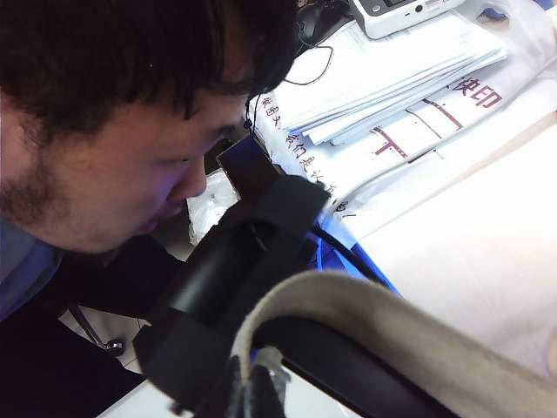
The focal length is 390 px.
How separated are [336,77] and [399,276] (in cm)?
35.3

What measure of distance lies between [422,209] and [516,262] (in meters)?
0.14

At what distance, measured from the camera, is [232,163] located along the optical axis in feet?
4.29

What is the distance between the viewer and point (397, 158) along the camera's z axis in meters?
0.60

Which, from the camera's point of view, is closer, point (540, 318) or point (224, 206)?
point (540, 318)

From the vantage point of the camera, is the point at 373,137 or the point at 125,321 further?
the point at 125,321

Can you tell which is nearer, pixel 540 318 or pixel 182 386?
pixel 182 386

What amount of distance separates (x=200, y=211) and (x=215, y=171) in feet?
0.50

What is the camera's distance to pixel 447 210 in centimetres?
55.4

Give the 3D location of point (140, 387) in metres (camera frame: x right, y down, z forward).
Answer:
(-0.206, 0.260, 0.574)

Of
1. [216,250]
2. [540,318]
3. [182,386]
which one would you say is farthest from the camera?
[540,318]

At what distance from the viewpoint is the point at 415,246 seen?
54.1 centimetres

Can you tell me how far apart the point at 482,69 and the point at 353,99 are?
0.20 meters

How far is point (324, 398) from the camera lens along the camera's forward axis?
475 millimetres

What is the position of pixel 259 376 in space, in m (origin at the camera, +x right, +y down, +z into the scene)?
(-0.005, 0.038, 0.088)

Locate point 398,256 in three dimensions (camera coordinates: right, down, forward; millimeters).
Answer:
(157, 67, 542)

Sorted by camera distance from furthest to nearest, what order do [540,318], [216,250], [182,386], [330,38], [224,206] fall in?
1. [224,206]
2. [330,38]
3. [540,318]
4. [216,250]
5. [182,386]

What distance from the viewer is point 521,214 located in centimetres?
51.4

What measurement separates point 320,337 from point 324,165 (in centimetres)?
53.2

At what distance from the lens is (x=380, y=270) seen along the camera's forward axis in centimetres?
54.0

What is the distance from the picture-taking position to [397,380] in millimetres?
131

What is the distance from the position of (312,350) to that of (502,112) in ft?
1.88

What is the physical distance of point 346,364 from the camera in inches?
5.06
